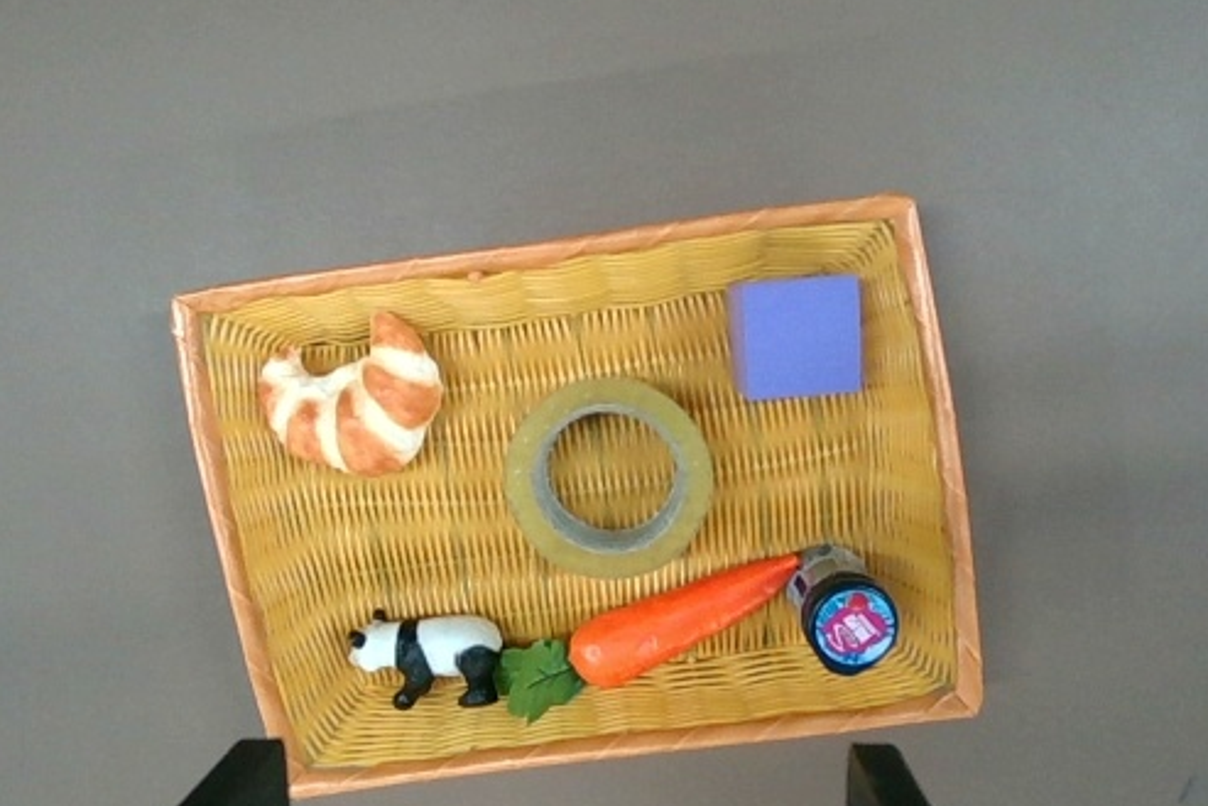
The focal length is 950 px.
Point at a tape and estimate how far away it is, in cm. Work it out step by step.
Pixel: (579, 547)
Opposite edges: (505, 477), (711, 477)
Size in the image = 711 − 505 = 206 px
Real size ≈ 11.1 cm
Depth = focal length × real size ÷ size in the image = 950 × 11.1 ÷ 206 = 51.2 cm
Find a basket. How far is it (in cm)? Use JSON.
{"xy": [322, 547], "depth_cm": 56.7}
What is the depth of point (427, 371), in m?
0.522
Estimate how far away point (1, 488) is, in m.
0.573
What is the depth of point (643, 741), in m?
0.518
